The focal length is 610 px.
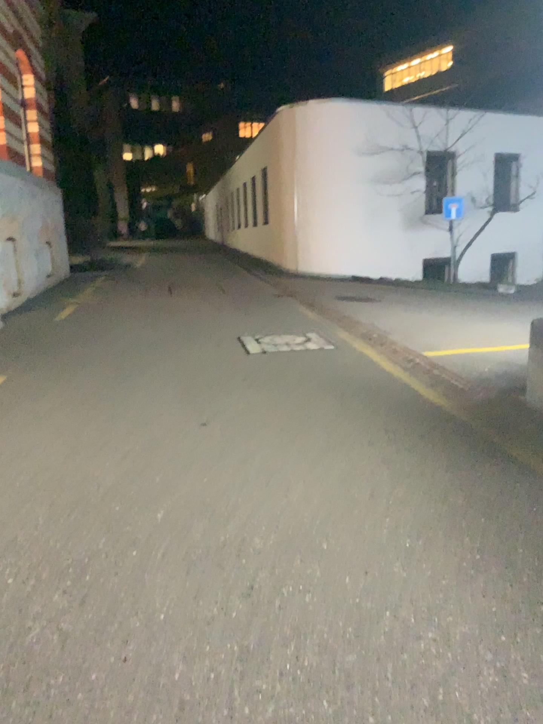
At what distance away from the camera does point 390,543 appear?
2895mm

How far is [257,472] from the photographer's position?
3695 mm

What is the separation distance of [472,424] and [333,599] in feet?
7.83

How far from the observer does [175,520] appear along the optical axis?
312 centimetres

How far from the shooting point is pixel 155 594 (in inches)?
98.7

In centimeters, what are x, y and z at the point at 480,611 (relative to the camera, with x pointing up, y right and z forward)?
(-102, 83, 240)

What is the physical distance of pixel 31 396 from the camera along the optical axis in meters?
4.99

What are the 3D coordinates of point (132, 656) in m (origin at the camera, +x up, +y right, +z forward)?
(-1.07, -0.49, 2.14)

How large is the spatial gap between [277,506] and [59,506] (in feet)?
3.87

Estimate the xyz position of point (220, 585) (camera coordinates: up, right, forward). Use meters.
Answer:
(-0.98, -0.21, 2.57)

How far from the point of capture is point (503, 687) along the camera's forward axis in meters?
2.01

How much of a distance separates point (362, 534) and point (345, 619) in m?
0.66

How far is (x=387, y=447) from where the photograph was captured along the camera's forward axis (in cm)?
408

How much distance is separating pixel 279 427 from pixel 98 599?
7.08ft

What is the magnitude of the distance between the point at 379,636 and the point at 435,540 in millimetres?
791

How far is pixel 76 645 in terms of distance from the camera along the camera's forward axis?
7.24ft

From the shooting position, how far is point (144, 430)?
171 inches
